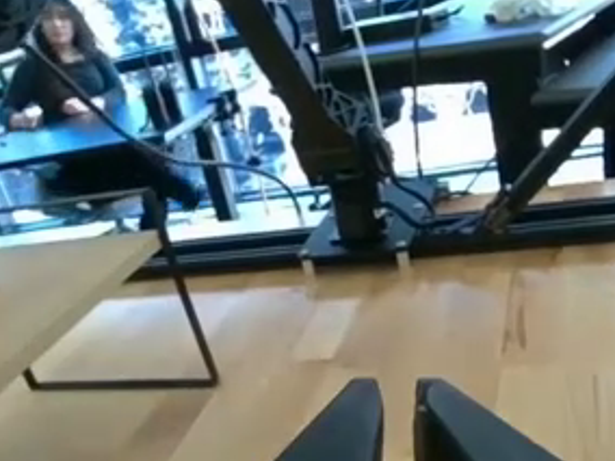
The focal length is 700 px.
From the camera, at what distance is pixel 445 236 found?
2.463 ft

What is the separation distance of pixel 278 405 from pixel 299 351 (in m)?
0.084

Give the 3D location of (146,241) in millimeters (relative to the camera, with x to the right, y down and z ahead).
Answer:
(-123, 9, 544)

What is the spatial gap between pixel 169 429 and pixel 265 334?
5.83 inches

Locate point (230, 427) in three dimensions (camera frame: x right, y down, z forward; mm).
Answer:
(-60, 157, 547)

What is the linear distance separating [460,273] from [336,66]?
24.11 inches

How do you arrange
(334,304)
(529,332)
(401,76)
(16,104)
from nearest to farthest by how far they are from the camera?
(529,332), (334,304), (401,76), (16,104)

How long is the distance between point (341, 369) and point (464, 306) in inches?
5.43

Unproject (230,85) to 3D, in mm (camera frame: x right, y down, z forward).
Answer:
(-288, -543, 2716)

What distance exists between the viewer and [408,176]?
0.889 m

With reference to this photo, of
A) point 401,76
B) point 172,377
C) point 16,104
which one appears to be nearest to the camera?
point 172,377

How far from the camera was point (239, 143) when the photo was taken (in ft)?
9.041

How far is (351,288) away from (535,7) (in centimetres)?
68.1

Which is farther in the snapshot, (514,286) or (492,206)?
(492,206)

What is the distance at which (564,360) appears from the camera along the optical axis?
1.740 ft

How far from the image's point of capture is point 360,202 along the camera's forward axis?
30.11 inches

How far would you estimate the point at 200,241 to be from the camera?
927 mm

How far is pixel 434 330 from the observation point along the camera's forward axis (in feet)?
2.024

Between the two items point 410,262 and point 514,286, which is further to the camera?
point 410,262

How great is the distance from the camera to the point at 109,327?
0.781m

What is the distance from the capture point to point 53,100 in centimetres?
291.2

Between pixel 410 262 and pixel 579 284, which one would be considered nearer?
pixel 579 284

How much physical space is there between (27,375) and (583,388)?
1.756 ft
